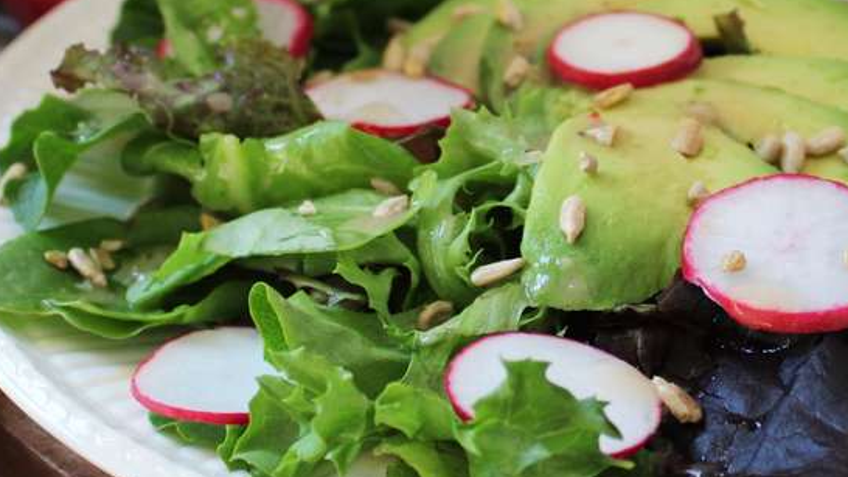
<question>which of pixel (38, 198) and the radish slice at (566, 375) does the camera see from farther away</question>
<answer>Pixel (38, 198) is the farther one.</answer>
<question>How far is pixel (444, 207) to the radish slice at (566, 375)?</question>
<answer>roughly 1.9 inches</answer>
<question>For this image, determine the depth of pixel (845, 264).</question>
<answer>Pixel (845, 264) sits about 15.0 inches away.</answer>
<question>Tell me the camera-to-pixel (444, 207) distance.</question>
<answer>16.4 inches.</answer>
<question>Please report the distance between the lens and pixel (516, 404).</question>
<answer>Pixel (516, 404) sits about 14.5 inches away.</answer>
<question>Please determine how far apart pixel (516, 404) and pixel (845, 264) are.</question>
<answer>I'd say 2.5 inches.</answer>
